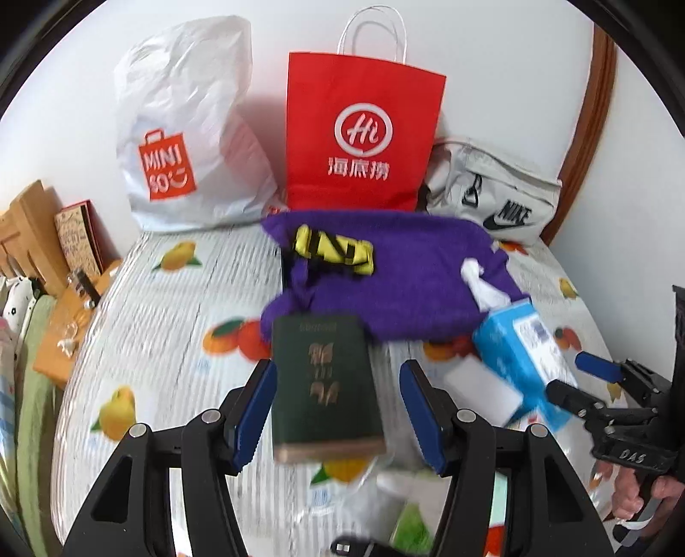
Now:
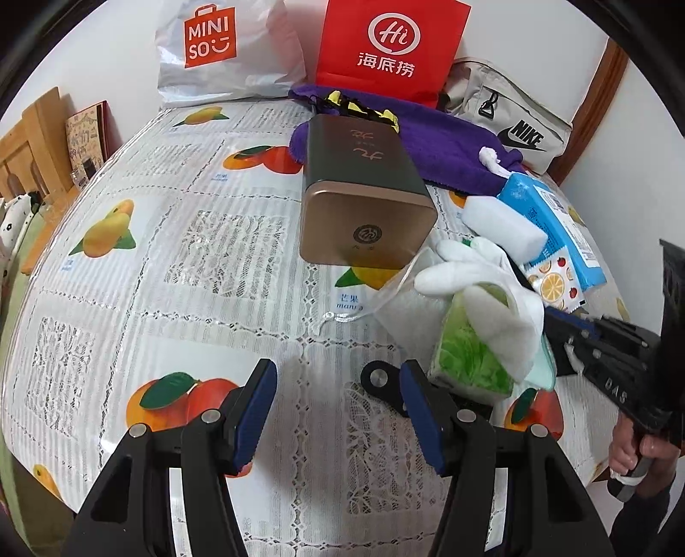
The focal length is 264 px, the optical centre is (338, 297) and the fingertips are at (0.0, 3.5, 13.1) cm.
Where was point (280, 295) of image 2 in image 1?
[269, 496]
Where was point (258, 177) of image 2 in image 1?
[236, 368]
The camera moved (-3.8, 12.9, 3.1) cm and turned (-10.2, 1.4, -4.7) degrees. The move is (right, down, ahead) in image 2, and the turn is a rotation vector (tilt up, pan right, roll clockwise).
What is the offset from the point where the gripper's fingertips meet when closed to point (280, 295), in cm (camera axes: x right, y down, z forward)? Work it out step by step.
Match in image 1: (269, 496)
Lens distortion: too large to triangulate
Estimated depth ≈ 16.1 cm
Right of the camera = (x - centre x) * depth / focal length = (280 - 338) * 16.1 / 264 = -3.5 cm
Down from the camera = (y - centre y) * depth / focal length = (295 - 297) * 16.1 / 264 = -0.1 cm
From the fingertips = (right, down, depth) - fingertips = (-3.5, -0.1, 16.1) - (0.0, 3.5, 13.1) = (-3.5, -3.6, 3.0) cm
Between the fingers? no
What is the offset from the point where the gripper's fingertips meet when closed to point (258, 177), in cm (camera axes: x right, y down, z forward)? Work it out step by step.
Match in image 1: (236, 368)
Lens distortion: too large to triangulate
Estimated depth ≈ 21.8 cm
Right of the camera ≈ -7.4 cm
Down from the camera ≈ -11.1 cm
From the fingertips = (right, down, depth) - fingertips = (-7.4, -11.1, 21.8) - (0.0, 3.5, 13.1) = (-7.4, -14.6, 8.7) cm
Between the fingers? no
